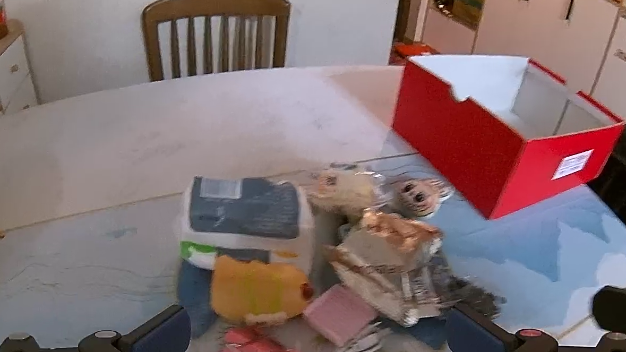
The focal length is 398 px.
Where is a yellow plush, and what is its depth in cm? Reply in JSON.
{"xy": [257, 293], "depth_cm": 27.9}
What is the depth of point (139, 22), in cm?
105.3
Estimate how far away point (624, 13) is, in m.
1.370
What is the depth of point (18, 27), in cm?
86.3
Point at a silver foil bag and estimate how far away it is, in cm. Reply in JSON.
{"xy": [385, 266], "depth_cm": 29.9}
